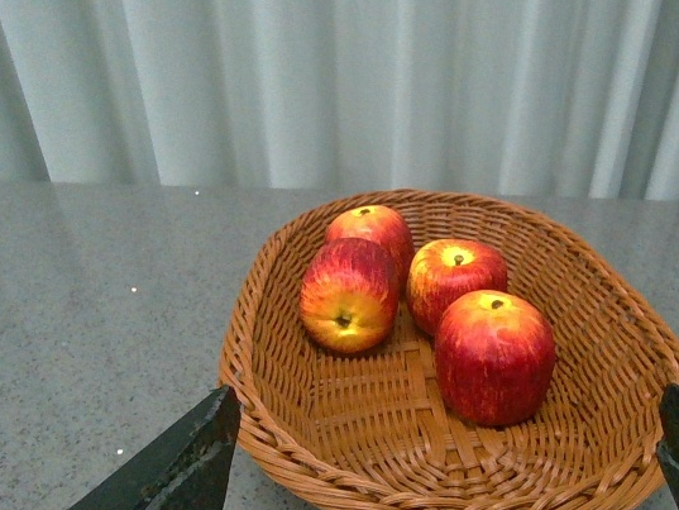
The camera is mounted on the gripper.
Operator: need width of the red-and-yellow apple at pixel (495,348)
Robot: I'd estimate 65mm.
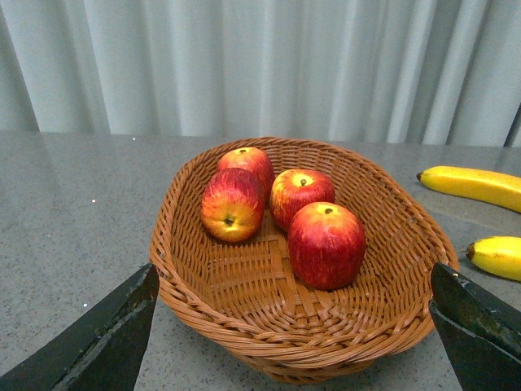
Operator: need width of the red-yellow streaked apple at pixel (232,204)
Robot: I'd estimate 62mm.
